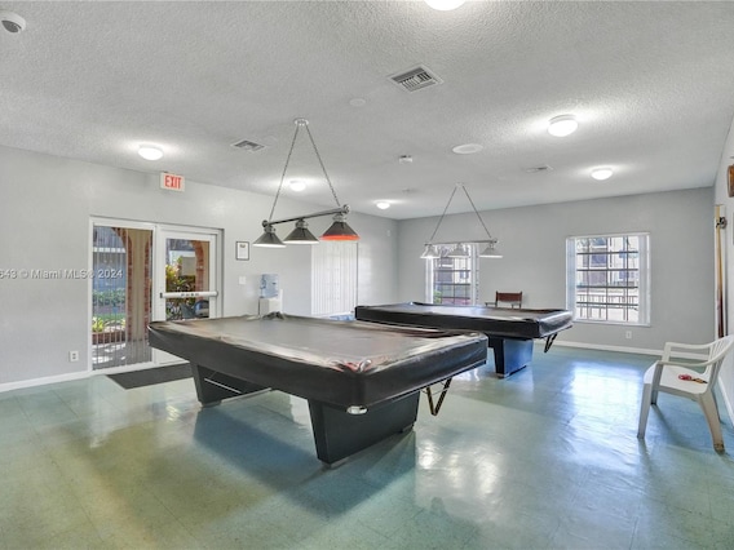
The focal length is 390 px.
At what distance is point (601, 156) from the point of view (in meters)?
4.44

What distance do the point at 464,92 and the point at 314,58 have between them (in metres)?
1.15

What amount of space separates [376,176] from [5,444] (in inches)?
179

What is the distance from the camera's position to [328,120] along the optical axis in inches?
137

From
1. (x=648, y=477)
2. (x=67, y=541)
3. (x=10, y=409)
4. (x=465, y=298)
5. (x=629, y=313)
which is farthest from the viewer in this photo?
(x=465, y=298)

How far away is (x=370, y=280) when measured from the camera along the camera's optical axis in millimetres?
8836

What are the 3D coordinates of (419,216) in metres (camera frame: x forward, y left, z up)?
(9.03, -1.21, 1.35)

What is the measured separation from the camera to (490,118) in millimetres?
3395

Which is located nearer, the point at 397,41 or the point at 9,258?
the point at 397,41

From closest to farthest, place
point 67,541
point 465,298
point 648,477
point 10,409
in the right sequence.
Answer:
point 67,541 < point 648,477 < point 10,409 < point 465,298

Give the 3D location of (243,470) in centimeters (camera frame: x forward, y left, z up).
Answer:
(258, 80, -128)

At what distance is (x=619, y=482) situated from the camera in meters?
2.39

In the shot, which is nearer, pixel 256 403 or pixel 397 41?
pixel 397 41

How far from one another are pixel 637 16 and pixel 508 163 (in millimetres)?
2714

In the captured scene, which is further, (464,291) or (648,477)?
(464,291)

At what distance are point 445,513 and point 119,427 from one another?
270 cm

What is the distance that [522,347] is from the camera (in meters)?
5.17

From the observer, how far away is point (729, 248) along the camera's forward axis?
362cm

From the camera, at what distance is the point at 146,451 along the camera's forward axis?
9.30 feet

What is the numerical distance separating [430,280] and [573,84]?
6.46 meters

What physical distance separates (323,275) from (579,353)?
4699 millimetres

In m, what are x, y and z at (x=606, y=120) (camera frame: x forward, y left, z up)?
(3.40, -2.09, 1.35)

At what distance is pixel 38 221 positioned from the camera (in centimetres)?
445
